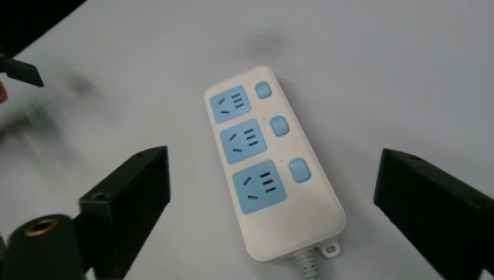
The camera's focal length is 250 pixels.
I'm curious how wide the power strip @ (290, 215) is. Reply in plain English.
I'd put it at 6.9 cm.
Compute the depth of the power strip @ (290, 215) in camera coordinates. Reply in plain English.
Close to 17.3 cm.
